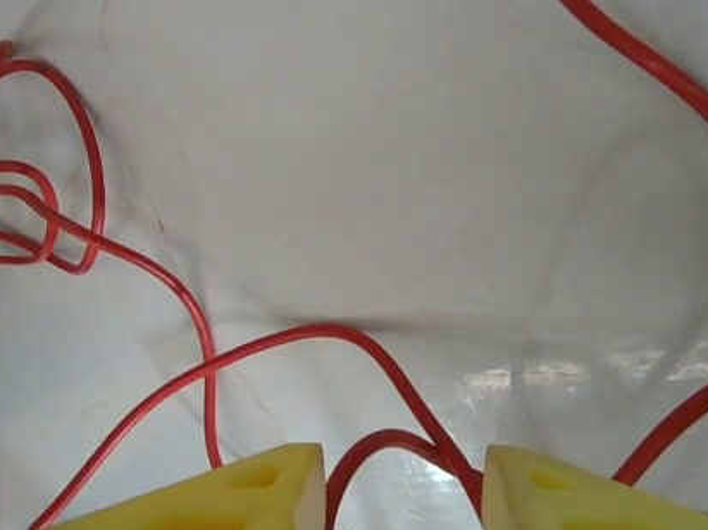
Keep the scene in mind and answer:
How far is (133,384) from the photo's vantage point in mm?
229

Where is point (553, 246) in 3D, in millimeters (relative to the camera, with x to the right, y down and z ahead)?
(37, -3, 124)

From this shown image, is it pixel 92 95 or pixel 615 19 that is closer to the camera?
pixel 615 19

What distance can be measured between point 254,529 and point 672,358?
0.272ft

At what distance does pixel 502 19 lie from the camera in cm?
11.5

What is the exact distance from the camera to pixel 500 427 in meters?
0.146

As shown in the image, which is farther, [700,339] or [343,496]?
[343,496]

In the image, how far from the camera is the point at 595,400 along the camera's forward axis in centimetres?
13.0

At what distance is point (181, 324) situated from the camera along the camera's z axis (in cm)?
20.1

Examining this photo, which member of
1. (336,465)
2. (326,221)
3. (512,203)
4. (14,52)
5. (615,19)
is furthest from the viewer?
(14,52)

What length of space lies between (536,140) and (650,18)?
2.8cm

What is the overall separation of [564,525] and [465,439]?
8.4cm

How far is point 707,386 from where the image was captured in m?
0.116

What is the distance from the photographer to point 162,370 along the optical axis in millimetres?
215

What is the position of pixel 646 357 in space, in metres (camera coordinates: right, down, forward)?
(0.053, 0.017, 0.121)

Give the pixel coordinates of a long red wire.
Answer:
[683,85]

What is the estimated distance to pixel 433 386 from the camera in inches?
6.02

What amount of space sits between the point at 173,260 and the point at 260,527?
132 millimetres
